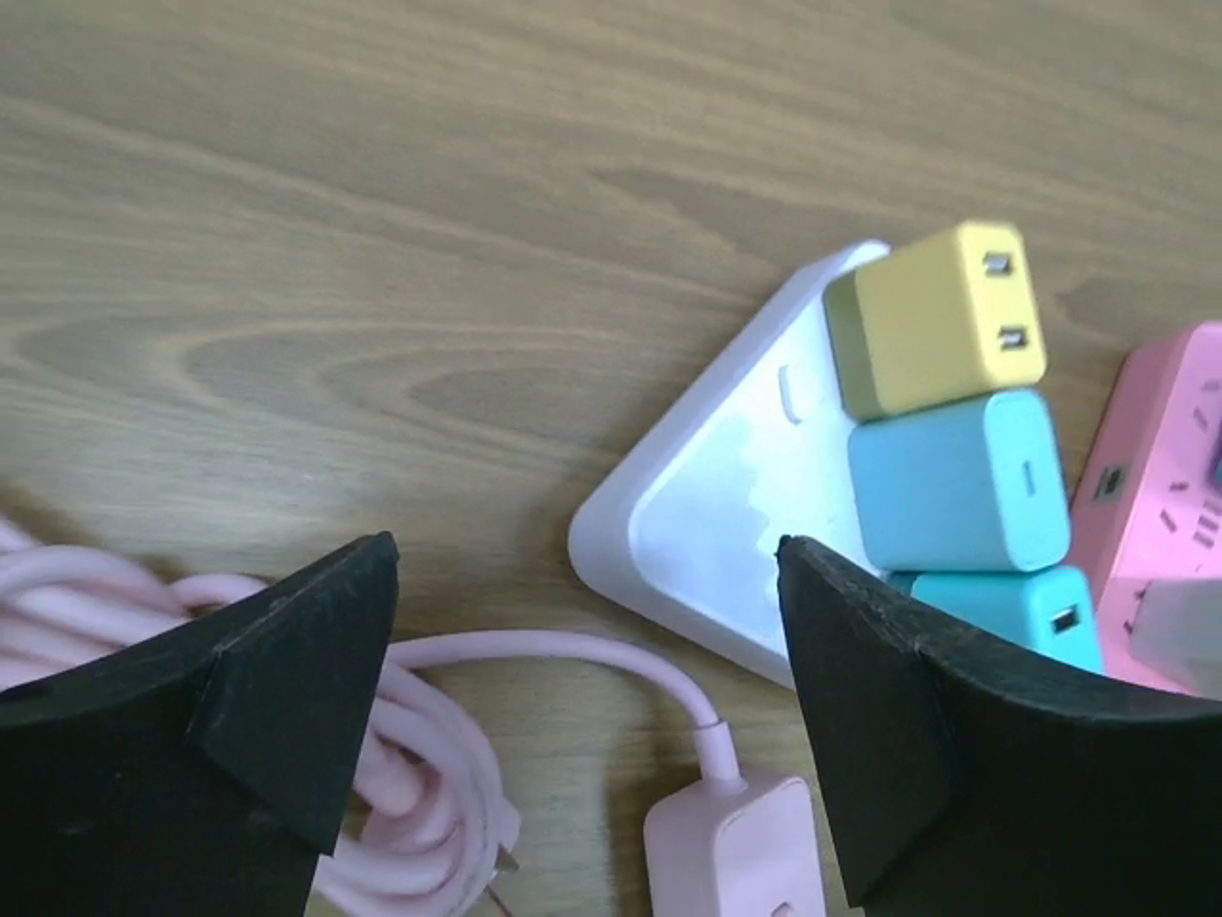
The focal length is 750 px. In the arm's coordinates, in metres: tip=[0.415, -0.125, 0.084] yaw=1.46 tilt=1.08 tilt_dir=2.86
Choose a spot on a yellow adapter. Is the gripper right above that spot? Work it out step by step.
Yellow adapter: pixel (936, 316)
Where the gripper would land: (521, 563)
Error right in the image ≈ 0.085 m
Error up in the image ≈ 0.057 m
Image right, in the arm's axes = (cos(yaw), sin(yaw)) = (cos(1.46), sin(1.46)) = (0.111, 0.994)
Image up, in the arm's axes = (-sin(yaw), cos(yaw)) = (-0.994, 0.111)
Move = error right × image right + error up × image up = 0.085 × (0.111, 0.994) + 0.057 × (-0.994, 0.111) = (-0.047, 0.091) m
New position = tip + move = (0.415, -0.125) + (-0.047, 0.091) = (0.368, -0.034) m
Distance to move = √((-0.047)² + 0.091²) = 0.102 m
Lined up (within 0.02 m)? 0.102 ≥ 0.02, so no
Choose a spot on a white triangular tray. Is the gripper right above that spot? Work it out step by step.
White triangular tray: pixel (726, 497)
Where the gripper would land: (521, 563)
Error right in the image ≈ 0.042 m
Error up in the image ≈ 0.015 m
Image right, in the arm's axes = (cos(yaw), sin(yaw)) = (cos(1.46), sin(1.46)) = (0.111, 0.994)
Image up, in the arm's axes = (-sin(yaw), cos(yaw)) = (-0.994, 0.111)
Move = error right × image right + error up × image up = 0.042 × (0.111, 0.994) + 0.015 × (-0.994, 0.111) = (-0.010, 0.043) m
New position = tip + move = (0.415, -0.125) + (-0.010, 0.043) = (0.405, -0.082) m
Distance to move = √((-0.010)² + 0.043²) = 0.044 m
Lined up (within 0.02 m)? 0.044 ≥ 0.02, so no
